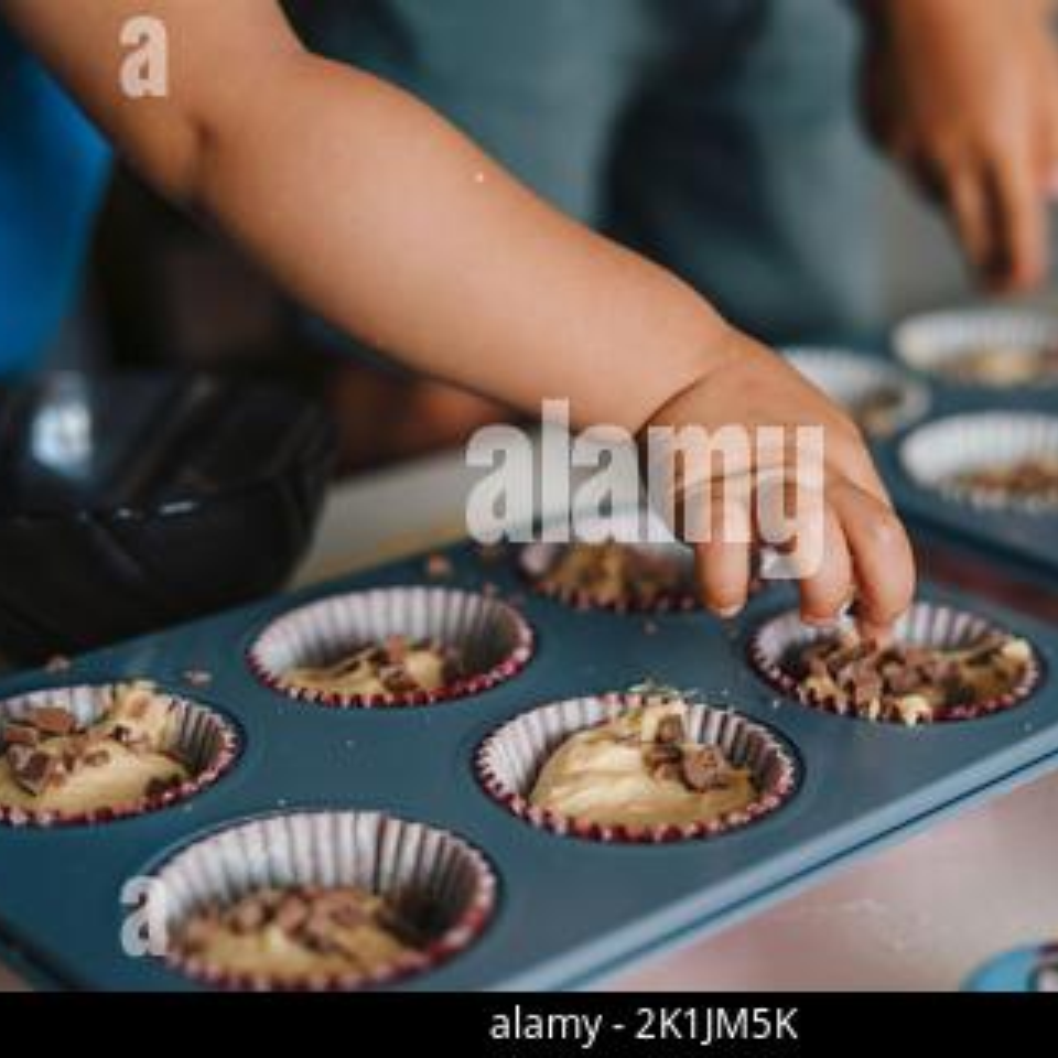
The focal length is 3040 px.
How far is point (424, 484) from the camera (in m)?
0.860
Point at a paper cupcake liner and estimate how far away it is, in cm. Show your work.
Position in the image: (332, 864)
Endpoints: (150, 891), (497, 884)
Size in the image = sqrt((497 - 150)^2 + (891 - 884)^2) = 347 px
True size ≈ 7.0 cm
Depth = focal length * true size / size in the image = 3040 * 7.0 / 347 = 61.3 cm
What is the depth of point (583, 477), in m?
0.843
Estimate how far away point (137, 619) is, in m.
0.712
